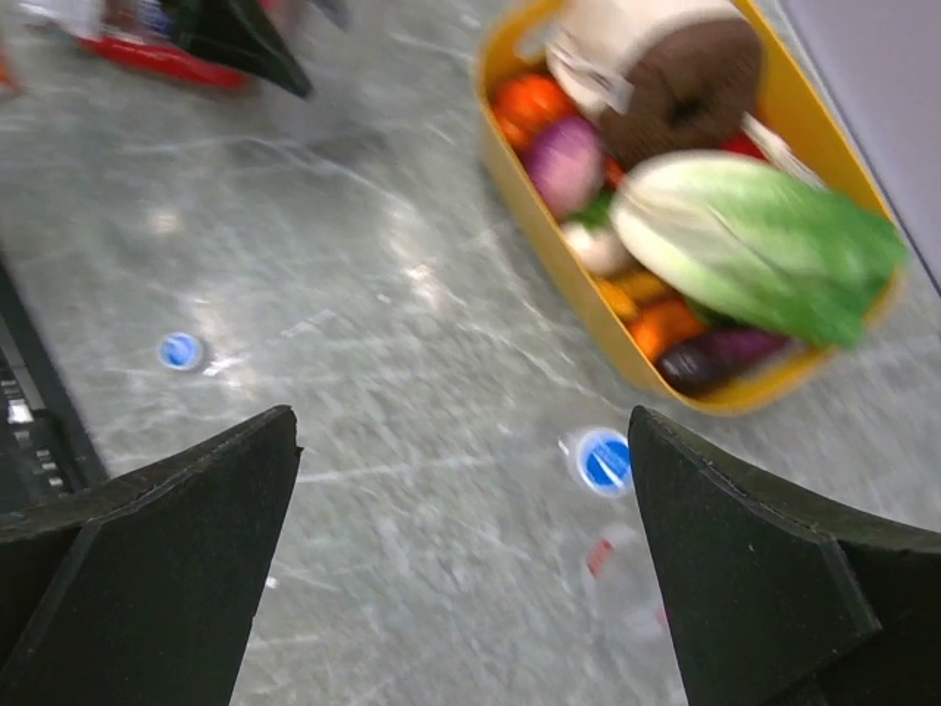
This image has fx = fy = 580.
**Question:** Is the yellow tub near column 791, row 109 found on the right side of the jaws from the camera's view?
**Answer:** yes

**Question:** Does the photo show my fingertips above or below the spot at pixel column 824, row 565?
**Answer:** above

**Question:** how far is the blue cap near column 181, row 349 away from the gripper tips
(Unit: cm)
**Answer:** 38.2 centimeters

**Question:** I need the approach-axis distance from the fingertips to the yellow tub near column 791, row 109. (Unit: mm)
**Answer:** 317 millimeters

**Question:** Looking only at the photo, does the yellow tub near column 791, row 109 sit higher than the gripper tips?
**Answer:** yes

